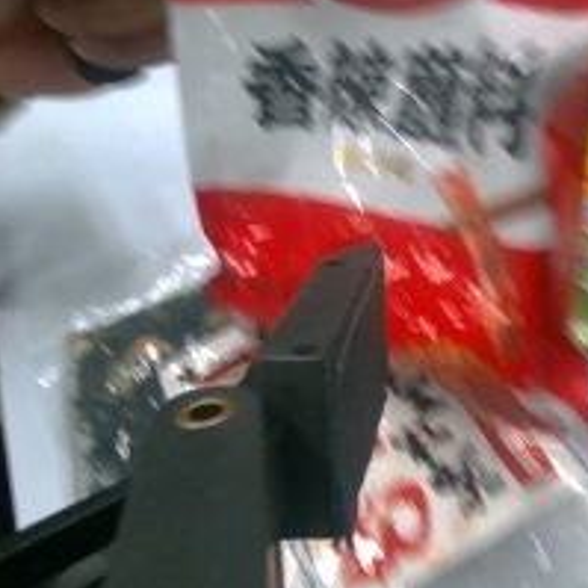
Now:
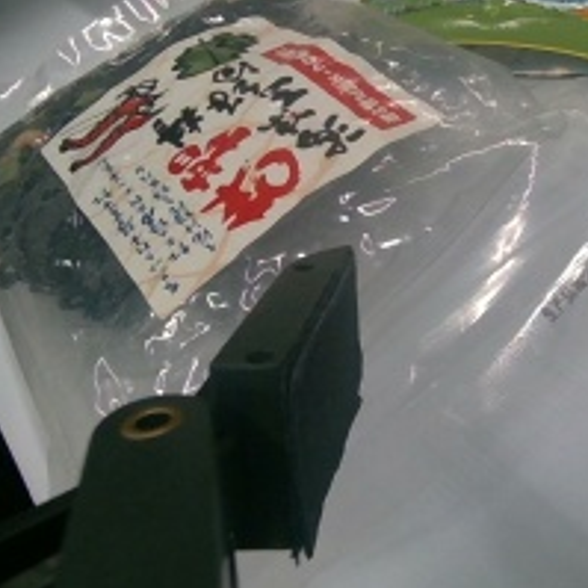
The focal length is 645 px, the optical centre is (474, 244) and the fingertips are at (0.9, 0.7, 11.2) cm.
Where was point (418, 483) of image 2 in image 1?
out of view
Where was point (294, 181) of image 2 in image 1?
[424, 539]
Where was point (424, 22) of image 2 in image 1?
[566, 314]
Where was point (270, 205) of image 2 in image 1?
[397, 568]
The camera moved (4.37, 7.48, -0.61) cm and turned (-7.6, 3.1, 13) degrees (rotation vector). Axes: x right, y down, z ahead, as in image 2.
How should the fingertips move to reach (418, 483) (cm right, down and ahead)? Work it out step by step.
In image 1: out of view, so can't triangulate
Estimated depth ≈ 15.2 cm
Right of the camera = (x - centre x) * depth / focal length = (418 - 474) * 15.2 / 645 = -1.3 cm
Down from the camera = (y - centre y) * depth / focal length = (483 - 244) * 15.2 / 645 = 5.6 cm
Offset = (right, down, depth) - fingertips = (-1.3, 5.6, 15.2) - (0.9, 0.7, 11.2) = (-2.2, 4.9, 4.0) cm
Is that point where the fingertips would close? no
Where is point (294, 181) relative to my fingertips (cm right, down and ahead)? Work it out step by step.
In image 1: (424, 539)
Lens distortion: small
Without the rotation = (424, 539) rotated by (7.6, -3.1, -13) degrees = (448, 449)
Disparity in y = 449 - 181 = 268 px
Pixels from centre = 449 - 244 = 205 px
Depth = (focal length * move down - pixels from centre * move ahead) / disparity = (645 * 7.48 - 205 * (-0.61)) / 268 = (4824.6 - (-125.05)) / 268 = 4949.65 / 268 = 18.5 cm
Right of the camera = (x - centre x) * depth / focal length = (294 - 474) * 18.5 / 645 = -5.2 cm
Down from the camera = (y - centre y) * depth / focal length = (181 - 244) * 18.5 / 645 = -1.8 cm
Offset = (right, down, depth) - fingertips = (-5.2, -1.8, 18.5) - (0.9, 0.7, 11.2) = (-6.1, -2.5, 7.3) cm
Is that point where the fingertips would close? no
